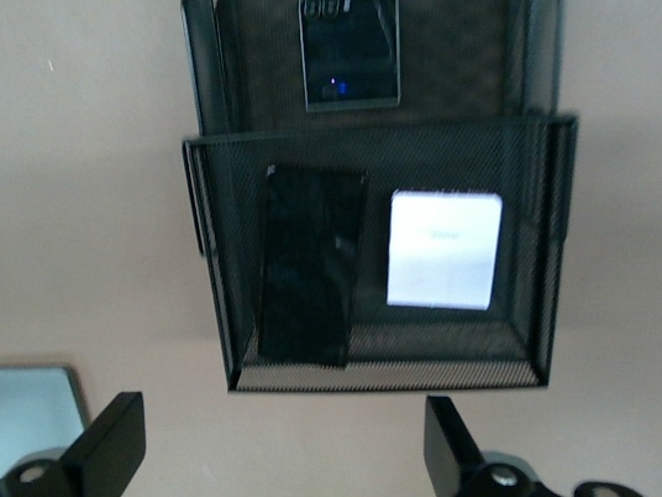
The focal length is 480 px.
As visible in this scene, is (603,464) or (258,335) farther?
(603,464)

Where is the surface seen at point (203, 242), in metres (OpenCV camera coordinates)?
(-0.092, -0.004, 0.343)

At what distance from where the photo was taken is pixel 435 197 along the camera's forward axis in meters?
0.327

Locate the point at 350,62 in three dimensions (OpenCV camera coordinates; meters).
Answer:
(0.014, -0.139, 0.352)

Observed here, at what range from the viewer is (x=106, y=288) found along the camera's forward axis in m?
0.526

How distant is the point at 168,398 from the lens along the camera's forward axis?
57.4cm

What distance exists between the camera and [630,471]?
57.3cm

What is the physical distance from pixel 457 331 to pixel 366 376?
10.7cm

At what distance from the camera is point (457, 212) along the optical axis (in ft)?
1.077

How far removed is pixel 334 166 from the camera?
0.334 m

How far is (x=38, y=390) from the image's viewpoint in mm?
572

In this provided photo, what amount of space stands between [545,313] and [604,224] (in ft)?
0.575

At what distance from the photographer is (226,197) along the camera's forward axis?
362 millimetres

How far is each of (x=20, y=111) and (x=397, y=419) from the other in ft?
1.714

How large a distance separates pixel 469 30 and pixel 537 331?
10.27 inches

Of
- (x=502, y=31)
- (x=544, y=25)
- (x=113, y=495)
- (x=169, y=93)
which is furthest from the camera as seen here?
(x=169, y=93)

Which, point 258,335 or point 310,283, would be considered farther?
point 258,335

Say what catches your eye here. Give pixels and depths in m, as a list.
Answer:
- slab (309, 263): 0.355 m
